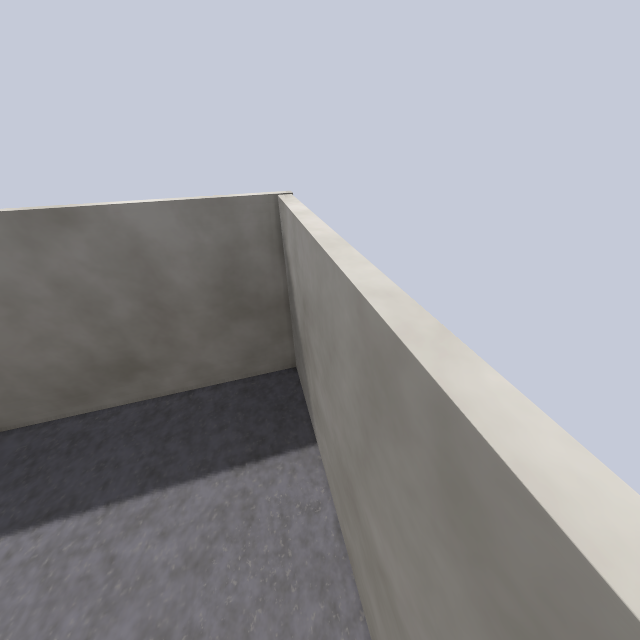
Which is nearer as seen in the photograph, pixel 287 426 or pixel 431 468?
pixel 431 468

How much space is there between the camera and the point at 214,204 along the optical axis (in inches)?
69.17

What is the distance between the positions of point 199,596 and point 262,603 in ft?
1.283

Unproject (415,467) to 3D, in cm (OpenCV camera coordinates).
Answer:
(19.9, 30.8, 50.1)

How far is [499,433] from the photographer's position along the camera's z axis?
1.034ft

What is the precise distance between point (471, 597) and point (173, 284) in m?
2.300

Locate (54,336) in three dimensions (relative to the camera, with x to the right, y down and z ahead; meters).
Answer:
(-2.181, 0.136, 1.973)

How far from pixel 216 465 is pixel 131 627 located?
877 mm

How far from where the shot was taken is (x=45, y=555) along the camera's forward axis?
162.2 cm

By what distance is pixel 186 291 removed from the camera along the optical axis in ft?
6.763

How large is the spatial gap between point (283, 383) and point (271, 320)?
2.564ft

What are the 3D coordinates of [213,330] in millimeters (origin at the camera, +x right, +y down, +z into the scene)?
(-1042, 103, 2350)

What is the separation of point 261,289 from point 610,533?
222.9 cm

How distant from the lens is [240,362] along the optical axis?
2.674 metres

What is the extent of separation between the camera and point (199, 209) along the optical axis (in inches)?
68.86

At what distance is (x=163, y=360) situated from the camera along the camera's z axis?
2.387m

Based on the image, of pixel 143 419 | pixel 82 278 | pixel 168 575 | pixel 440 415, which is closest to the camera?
pixel 440 415

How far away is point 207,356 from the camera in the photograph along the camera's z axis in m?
2.506

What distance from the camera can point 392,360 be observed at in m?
0.516

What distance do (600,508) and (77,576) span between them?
2.678 meters

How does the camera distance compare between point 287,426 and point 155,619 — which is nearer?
point 155,619

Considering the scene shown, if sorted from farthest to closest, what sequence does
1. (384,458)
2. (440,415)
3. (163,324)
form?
(163,324) → (384,458) → (440,415)

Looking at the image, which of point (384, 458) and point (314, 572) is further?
point (314, 572)
